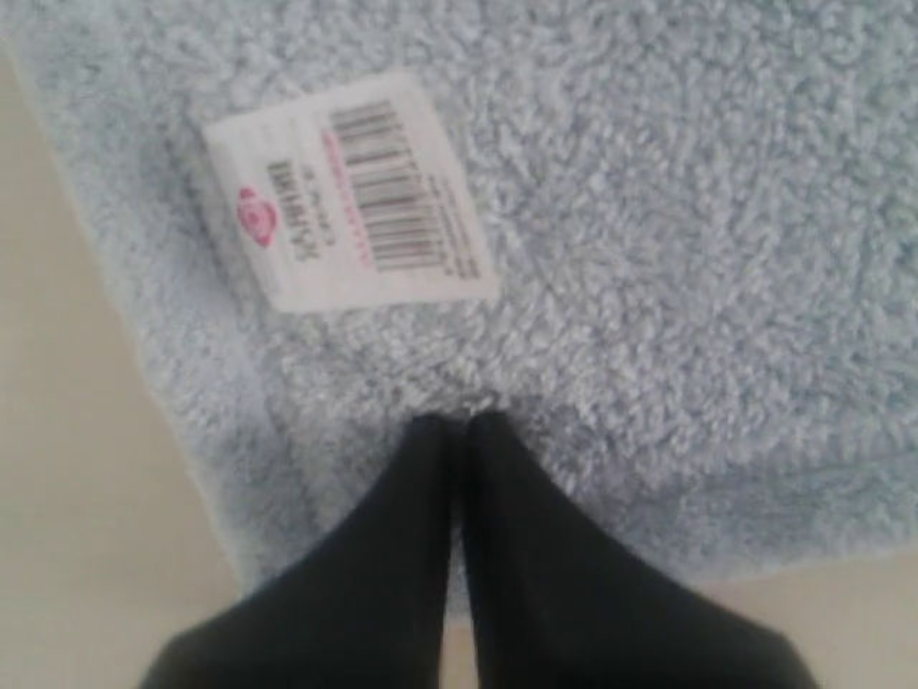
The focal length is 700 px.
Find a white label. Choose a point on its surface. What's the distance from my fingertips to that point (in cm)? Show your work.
Where the fingertips would meet: at (466, 500), depth ≈ 12.0 cm
White label: at (342, 180), depth ≈ 11.0 cm
Ahead = object depth - fingertip depth = 11.0 - 12.0 = -1.0 cm
Right of the fingertips ≈ -2.0 cm
Down from the fingertips ≈ -5.2 cm
Straight-line distance = sqrt(ahead^2 + right^2 + down^2) = sqrt((-1.0)^2 + (-2.0)^2 + (-5.2)^2) = 5.7 cm
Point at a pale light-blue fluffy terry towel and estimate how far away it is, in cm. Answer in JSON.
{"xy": [693, 171], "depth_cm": 10.3}
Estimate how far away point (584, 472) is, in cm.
12.1
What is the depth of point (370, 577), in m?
0.068
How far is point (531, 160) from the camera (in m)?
0.105
